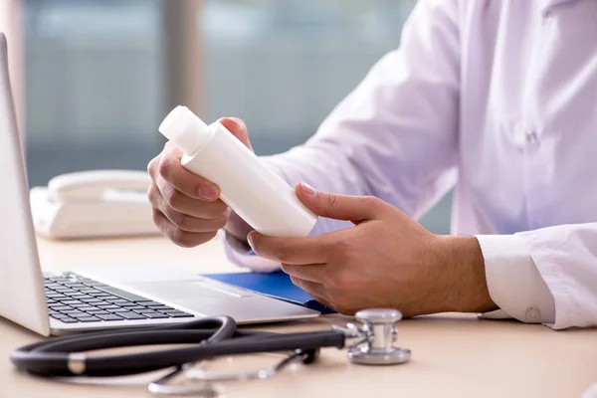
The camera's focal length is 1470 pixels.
Does the white shirt cuff located at (515,281) have a width larger than 0.09 feet? Answer: yes
Can you tell how far the white desk phone located at (94,205) is from the camera in feet? Tell me briefly. Answer: It's roughly 6.6 feet from the lens.
If you stretched a string from the laptop keyboard located at (99,302) straight to the white desk phone located at (94,205), how long would it be in feet? Tell me briefly. Answer: About 2.4 feet apart.
